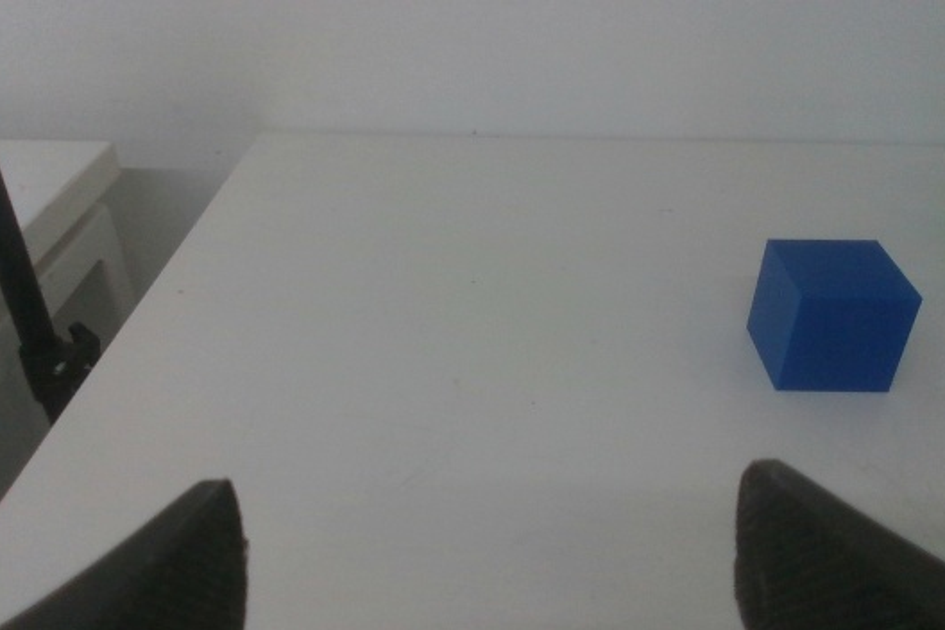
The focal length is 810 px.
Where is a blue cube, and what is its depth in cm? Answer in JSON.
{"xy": [831, 314], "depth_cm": 33.7}
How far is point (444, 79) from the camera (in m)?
0.600
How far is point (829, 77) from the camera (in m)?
0.582
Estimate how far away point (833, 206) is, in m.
0.521
